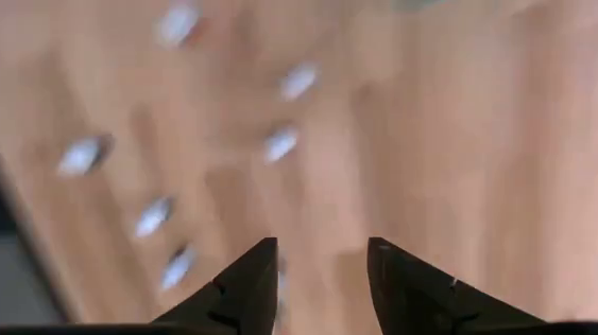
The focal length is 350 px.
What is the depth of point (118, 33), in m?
0.261
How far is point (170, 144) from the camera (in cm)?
29.2
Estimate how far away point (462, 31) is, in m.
0.253
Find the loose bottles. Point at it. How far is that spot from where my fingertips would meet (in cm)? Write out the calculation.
Where the fingertips would meet: at (327, 251), depth ≈ 10.9 cm
Loose bottles: at (279, 143), depth ≈ 28.8 cm
Forward = object depth - fingertip depth = 28.8 - 10.9 = 17.9 cm
Right of the fingertips ≈ -2.2 cm
Down from the fingertips ≈ -5.9 cm
Straight-line distance = √(forward² + right² + down²) = √(17.9² + (-2.2)² + (-5.9)²) = 19.0 cm
